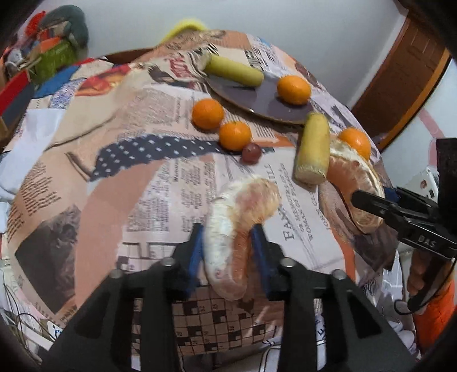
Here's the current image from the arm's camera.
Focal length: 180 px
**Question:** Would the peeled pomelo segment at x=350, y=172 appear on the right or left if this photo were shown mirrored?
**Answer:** Left

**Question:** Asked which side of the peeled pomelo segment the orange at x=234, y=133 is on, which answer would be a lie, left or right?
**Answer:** Right

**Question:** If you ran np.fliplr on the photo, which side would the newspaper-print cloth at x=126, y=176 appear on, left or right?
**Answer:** Right

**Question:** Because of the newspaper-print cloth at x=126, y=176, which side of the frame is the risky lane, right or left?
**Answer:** Left

